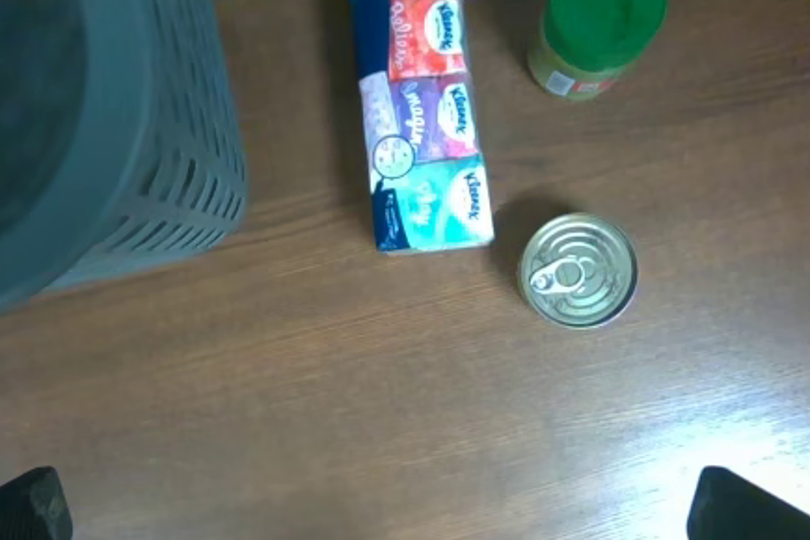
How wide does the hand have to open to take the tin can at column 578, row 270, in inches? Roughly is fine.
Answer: 3 in
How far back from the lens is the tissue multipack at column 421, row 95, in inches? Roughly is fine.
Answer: 15 in
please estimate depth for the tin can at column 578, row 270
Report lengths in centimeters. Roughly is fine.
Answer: 40 cm
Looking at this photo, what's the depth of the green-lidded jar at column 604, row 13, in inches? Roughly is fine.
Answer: 14 in
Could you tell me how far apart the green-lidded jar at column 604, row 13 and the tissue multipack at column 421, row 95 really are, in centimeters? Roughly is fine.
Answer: 11 cm
